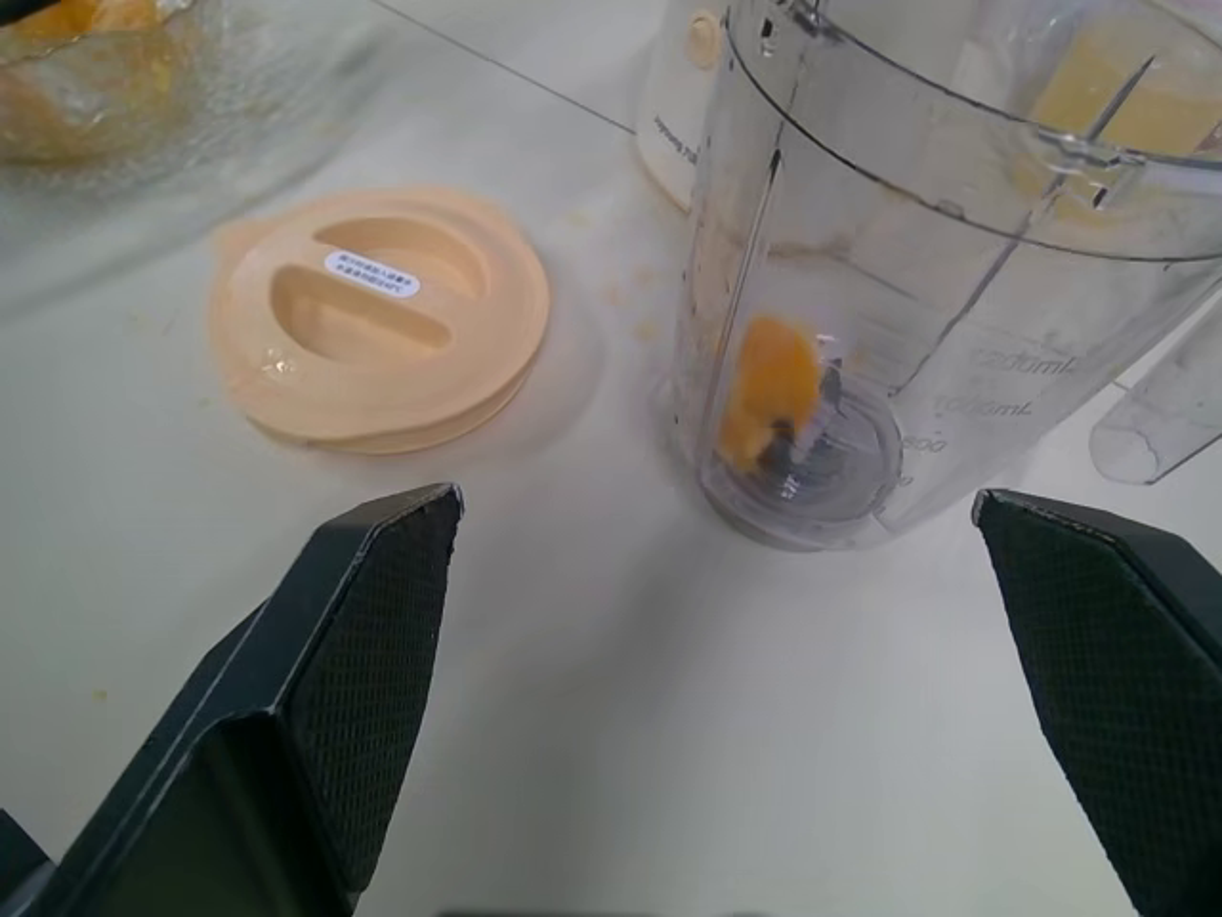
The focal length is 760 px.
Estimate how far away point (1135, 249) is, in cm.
12.5
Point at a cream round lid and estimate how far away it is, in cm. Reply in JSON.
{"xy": [379, 316], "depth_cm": 28.6}
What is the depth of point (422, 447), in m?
0.274
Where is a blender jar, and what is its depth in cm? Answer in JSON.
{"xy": [999, 191], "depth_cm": 12.5}
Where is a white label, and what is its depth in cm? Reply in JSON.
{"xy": [375, 276], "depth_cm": 28.6}
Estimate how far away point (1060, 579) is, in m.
0.082
